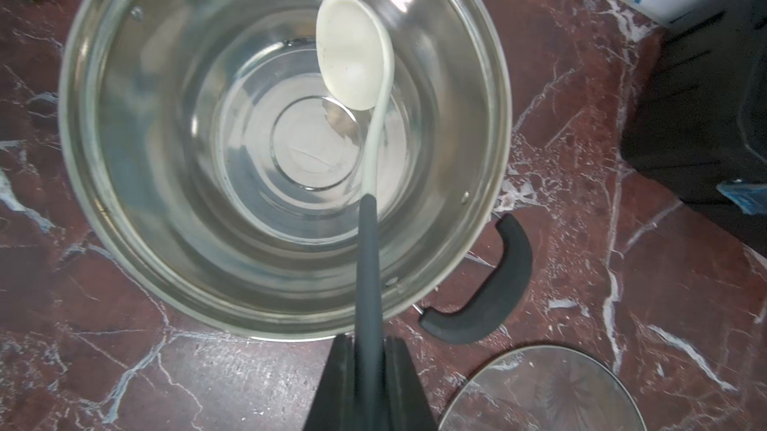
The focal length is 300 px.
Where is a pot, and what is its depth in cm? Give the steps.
Pixel: (116, 151)
Endpoints: (59, 130), (510, 130)
Size in the image = 510 - 59 = 451 px
Real size: about 25.6 cm
Depth = focal length * real size / size in the image = 300 * 25.6 / 451 = 17.0 cm
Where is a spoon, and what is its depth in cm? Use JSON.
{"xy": [352, 54], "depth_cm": 21.9}
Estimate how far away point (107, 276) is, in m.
0.259
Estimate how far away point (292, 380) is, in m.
0.272
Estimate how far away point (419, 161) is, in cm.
28.7
